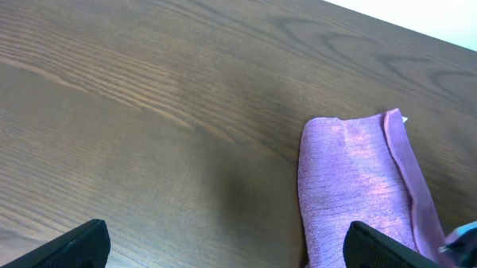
| the pinkish-purple microfibre cloth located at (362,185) offset from the gripper tips along pointing direction (inches) | 8.7 |
| lateral gap from the jaws to the pinkish-purple microfibre cloth (inches; positive means left) | -7.5 |
